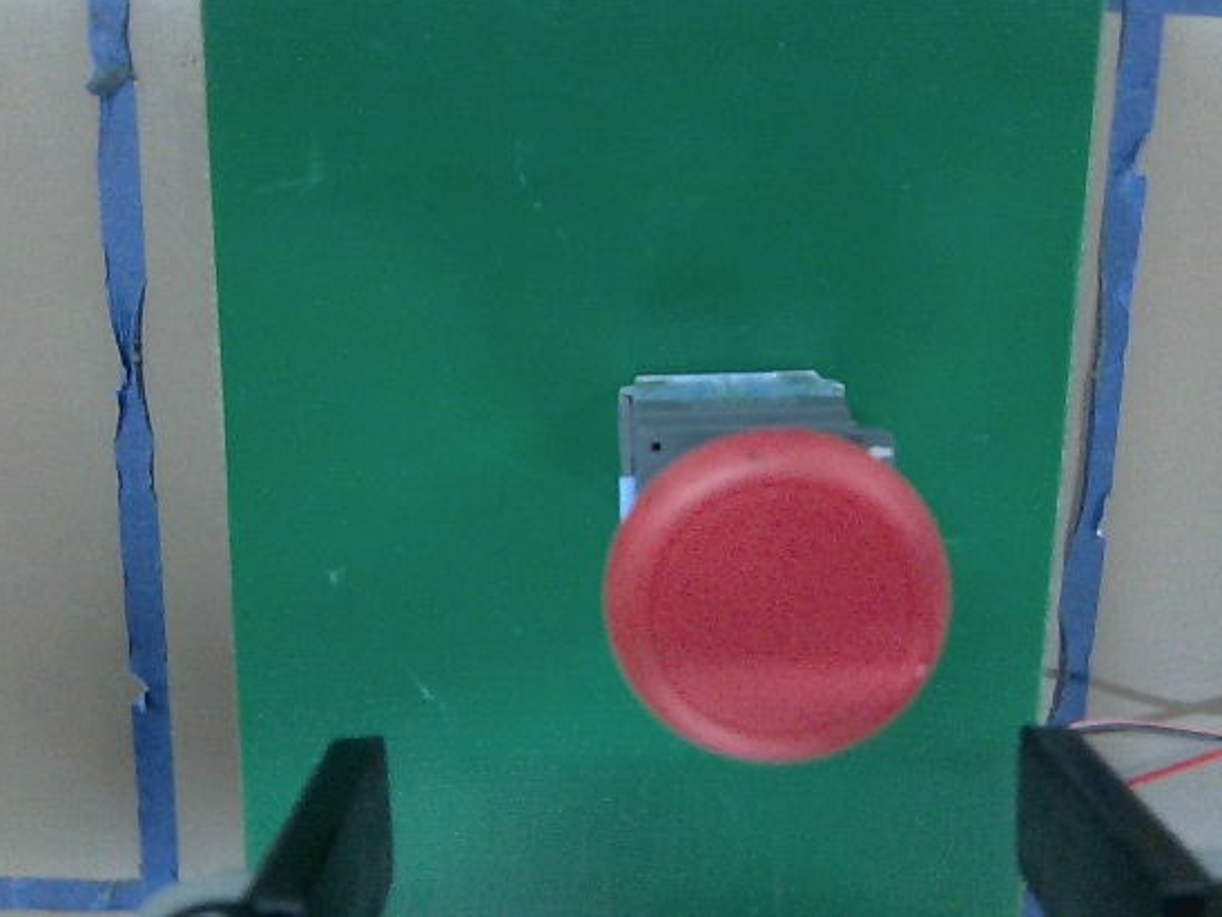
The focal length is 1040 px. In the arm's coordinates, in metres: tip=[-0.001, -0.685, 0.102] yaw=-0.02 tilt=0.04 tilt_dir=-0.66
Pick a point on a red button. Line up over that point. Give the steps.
Red button: at (781, 599)
Going straight down, the gripper lands at: (678, 668)
Offset right in the image ≈ 0.009 m
Offset up in the image ≈ 0.031 m
Image right, in the arm's axes = (cos(yaw), sin(yaw)) = (cos(-0.02), sin(-0.02)) = (1.000, -0.020)
Image up, in the arm's axes = (-sin(yaw), cos(yaw)) = (0.020, 1.000)
Move = offset right × image right + offset up × image up = 0.009 × (1.000, -0.020) + 0.031 × (0.020, 1.000) = (0.010, 0.031) m
Target = tip + move = (-0.001, -0.685) + (0.010, 0.031) = (0.009, -0.654) m
Length of the move = √(0.010² + 0.031²) = 0.033 m
Lined up already (within 0.02 m)? 0.033 ≥ 0.02, so no
